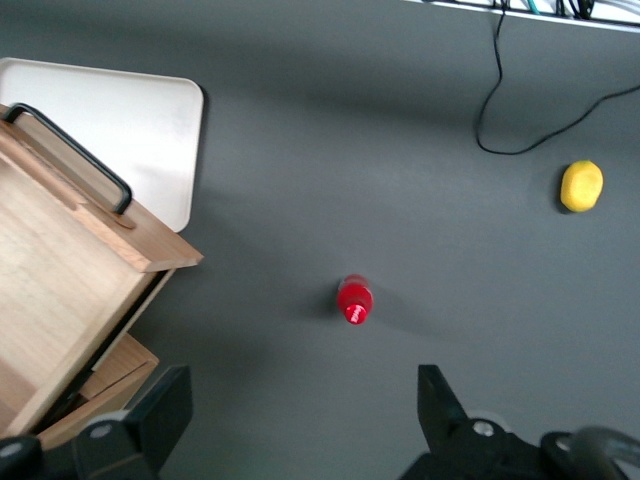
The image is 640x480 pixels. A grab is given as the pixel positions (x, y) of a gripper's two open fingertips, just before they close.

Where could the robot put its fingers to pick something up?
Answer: [[329, 300], [382, 311]]

